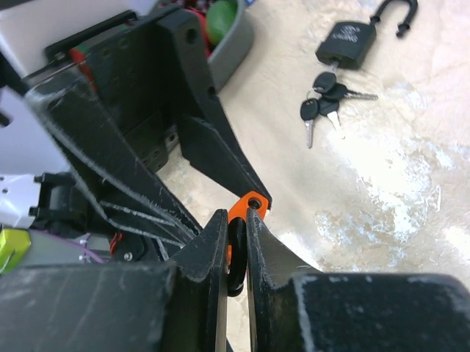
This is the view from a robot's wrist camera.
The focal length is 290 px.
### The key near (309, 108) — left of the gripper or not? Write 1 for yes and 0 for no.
0

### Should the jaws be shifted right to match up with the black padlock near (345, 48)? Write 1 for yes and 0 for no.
1

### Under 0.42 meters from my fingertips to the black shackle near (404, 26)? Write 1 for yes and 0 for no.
1

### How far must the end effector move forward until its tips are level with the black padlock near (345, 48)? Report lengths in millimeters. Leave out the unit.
249

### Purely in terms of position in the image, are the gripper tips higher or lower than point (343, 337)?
higher

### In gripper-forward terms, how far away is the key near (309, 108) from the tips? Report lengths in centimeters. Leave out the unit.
21.7

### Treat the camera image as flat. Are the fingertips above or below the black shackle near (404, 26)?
below

